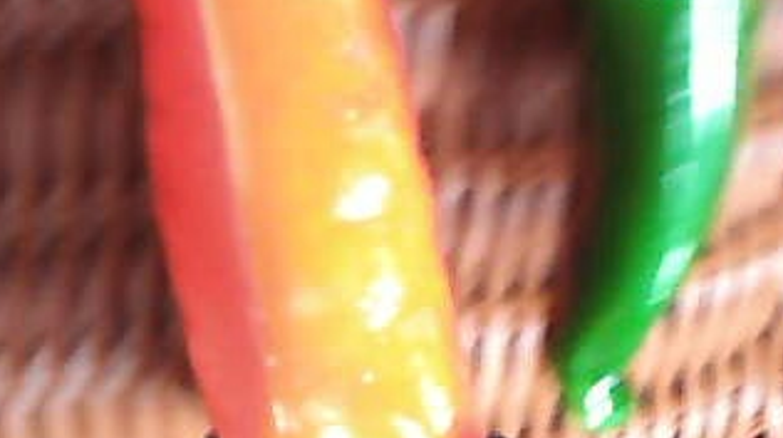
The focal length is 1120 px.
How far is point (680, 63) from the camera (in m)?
0.14
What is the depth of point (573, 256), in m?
0.16
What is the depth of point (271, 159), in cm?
10.4
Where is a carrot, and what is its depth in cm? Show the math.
Position in the image: (296, 223)
Opposite edges: (174, 277), (435, 231)
Size in the image = √((435 - 174)² + (277 - 231)²) = 265 px
True size ≈ 2.6 cm
Distance = focal length × true size / size in the image = 1120 × 2.6 / 265 = 11.0 cm
